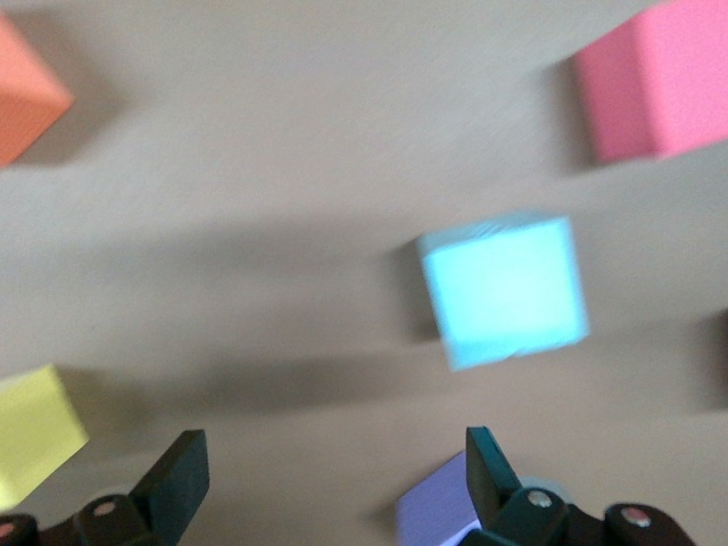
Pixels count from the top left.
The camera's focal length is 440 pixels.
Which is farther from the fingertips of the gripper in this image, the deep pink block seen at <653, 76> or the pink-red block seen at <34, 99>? pink-red block
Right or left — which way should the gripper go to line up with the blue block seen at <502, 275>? right
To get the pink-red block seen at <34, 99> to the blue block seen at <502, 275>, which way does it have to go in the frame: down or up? down
